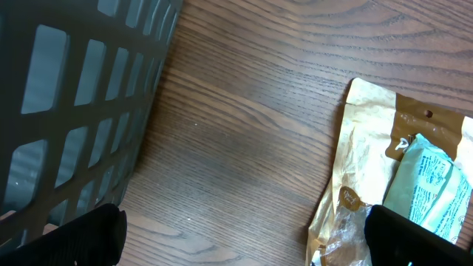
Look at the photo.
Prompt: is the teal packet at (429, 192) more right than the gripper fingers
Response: yes

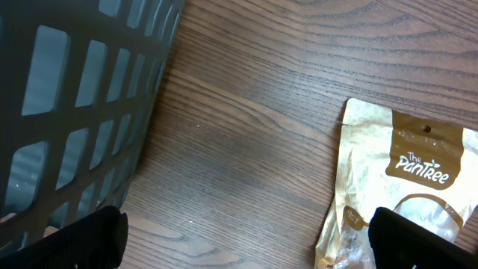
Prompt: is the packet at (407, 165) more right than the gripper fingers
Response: yes

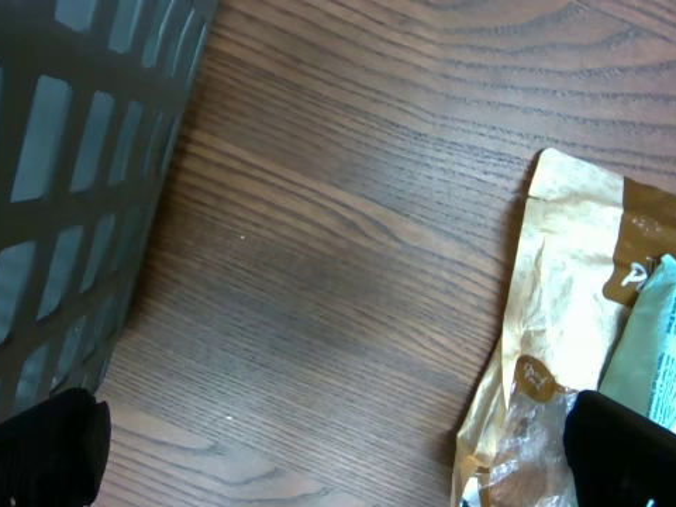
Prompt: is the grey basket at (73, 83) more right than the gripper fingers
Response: no

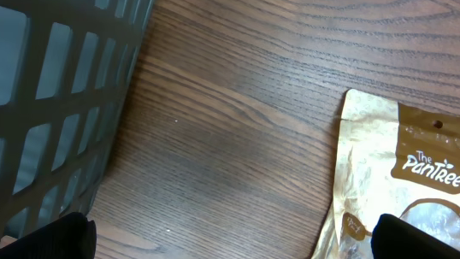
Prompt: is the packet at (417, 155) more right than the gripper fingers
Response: yes

